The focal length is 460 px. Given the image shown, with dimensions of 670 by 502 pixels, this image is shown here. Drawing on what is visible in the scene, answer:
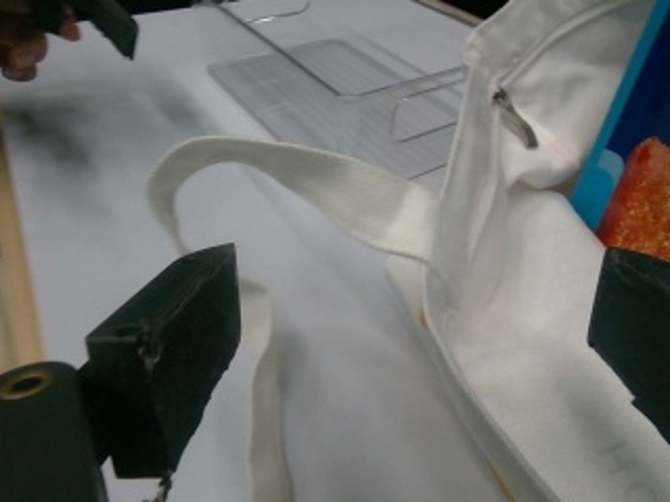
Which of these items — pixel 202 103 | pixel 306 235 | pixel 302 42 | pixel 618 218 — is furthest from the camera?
pixel 302 42

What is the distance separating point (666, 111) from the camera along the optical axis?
157 mm

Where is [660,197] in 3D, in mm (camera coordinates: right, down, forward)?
(121, -20, 160)

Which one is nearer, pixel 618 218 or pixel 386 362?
pixel 618 218

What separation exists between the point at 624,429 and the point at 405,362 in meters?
0.10

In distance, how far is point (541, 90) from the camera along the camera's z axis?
22.1 cm

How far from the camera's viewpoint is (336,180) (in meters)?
0.14

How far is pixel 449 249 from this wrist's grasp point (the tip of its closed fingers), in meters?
0.03

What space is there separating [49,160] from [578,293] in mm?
363

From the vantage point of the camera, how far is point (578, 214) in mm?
205

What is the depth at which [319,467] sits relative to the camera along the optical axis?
184 millimetres

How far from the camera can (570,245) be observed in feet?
0.59

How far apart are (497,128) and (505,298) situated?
0.08m

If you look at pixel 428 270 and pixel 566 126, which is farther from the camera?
pixel 566 126

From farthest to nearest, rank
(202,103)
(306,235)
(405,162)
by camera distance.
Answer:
(202,103) > (405,162) > (306,235)

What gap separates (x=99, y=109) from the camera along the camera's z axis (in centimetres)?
40.2

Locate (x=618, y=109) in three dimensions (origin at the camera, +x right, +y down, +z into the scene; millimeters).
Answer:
(116, -58, 177)

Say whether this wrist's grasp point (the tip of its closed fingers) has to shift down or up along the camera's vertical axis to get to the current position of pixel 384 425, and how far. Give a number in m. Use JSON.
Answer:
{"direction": "down", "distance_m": 0.067}

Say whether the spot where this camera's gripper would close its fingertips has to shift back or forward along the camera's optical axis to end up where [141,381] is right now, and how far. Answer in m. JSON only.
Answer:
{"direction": "back", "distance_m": 0.046}

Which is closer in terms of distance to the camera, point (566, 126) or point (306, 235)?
point (566, 126)

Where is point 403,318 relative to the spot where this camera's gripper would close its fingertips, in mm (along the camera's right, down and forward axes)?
(18, 27, 124)

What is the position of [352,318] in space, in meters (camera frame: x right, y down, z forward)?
(0.010, 0.035, 0.237)

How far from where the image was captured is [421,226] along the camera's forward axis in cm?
13.5

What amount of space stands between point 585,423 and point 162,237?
246 millimetres

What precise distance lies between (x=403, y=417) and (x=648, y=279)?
0.14 m

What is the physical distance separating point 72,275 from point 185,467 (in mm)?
139

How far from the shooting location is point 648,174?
16.6cm
